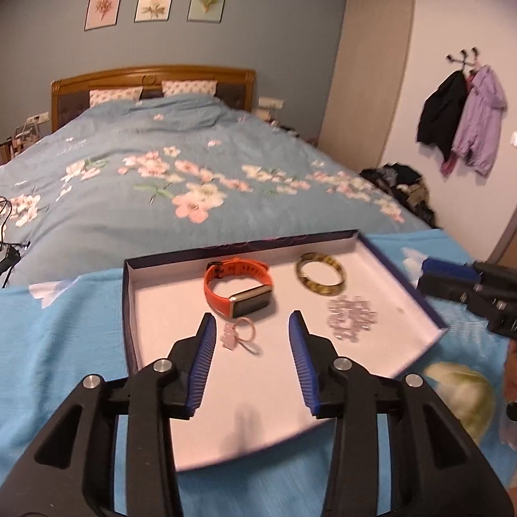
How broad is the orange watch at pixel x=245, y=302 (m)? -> 0.066 m
